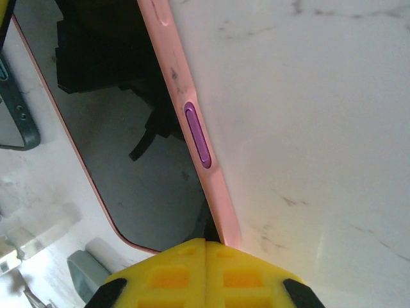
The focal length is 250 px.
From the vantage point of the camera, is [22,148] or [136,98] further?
[22,148]

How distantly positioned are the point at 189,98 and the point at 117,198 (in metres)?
0.072

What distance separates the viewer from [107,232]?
164 mm

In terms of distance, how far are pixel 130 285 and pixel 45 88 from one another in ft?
0.357

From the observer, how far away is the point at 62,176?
0.169 meters

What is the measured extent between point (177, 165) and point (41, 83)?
3.98 inches

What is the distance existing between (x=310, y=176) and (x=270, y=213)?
0.065 feet

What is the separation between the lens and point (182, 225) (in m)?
0.099

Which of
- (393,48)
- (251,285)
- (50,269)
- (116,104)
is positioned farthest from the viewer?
(50,269)

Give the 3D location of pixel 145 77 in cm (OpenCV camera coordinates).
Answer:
(-1.9, -2.5, 8.1)

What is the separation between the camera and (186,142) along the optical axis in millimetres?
81

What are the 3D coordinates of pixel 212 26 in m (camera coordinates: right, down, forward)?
(0.002, -0.035, 0.068)

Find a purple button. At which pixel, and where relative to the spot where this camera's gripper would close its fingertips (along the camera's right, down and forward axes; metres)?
[198,138], offset (-0.002, -0.042, -0.014)

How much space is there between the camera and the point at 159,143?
89 millimetres

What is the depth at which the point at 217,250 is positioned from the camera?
0.081m

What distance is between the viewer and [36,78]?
13.6 cm

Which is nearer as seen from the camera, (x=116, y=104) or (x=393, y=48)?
(x=393, y=48)

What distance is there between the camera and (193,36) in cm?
7.2

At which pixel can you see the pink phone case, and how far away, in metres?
[167,64], 0.073 metres
